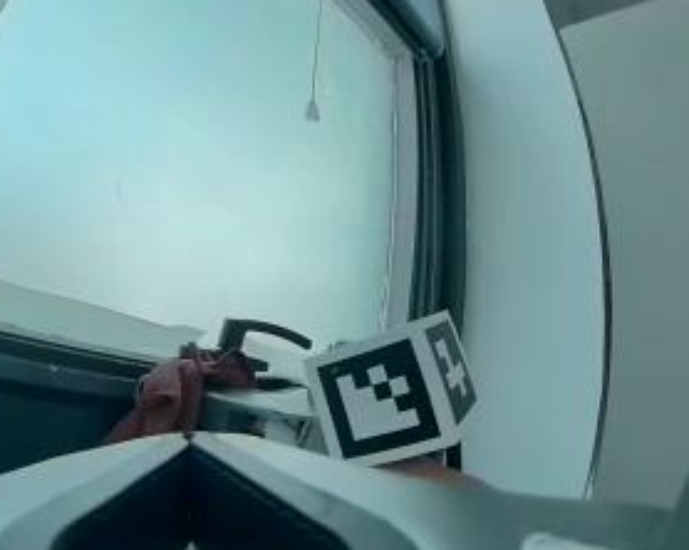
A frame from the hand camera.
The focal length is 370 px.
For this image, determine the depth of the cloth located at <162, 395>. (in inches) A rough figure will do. I'd say 9 in.
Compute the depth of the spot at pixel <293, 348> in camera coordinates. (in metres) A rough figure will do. About 0.51 m from the camera.
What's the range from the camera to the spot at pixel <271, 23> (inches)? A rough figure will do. Around 21 in.
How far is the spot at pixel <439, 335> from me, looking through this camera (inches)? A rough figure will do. Its depth is about 9 in.
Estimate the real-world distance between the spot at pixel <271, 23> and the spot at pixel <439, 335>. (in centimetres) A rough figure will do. 55 cm
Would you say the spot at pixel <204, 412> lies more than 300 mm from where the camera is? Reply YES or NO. NO
